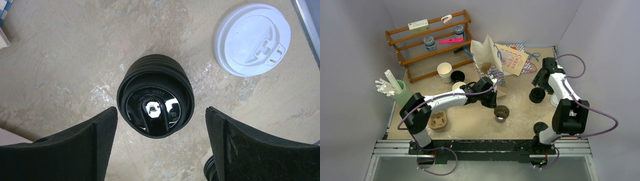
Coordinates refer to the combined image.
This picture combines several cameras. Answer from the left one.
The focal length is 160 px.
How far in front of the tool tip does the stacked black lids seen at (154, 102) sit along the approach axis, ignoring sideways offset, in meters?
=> Approx. 0.013 meters.
